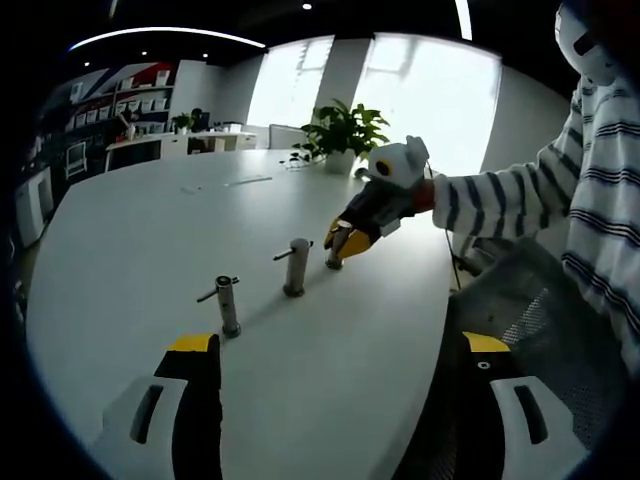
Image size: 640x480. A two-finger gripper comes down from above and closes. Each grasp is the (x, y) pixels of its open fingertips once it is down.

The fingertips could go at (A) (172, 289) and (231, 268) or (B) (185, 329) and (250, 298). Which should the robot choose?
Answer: B

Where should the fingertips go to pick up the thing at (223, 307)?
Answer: [[210, 289], [247, 329]]

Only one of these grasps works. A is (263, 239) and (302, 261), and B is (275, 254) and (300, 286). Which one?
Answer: B

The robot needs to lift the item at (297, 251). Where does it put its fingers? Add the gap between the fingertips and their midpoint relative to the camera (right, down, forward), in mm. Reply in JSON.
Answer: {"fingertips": [[271, 256], [317, 282]], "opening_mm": 61, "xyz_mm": [-43, 26, 218]}

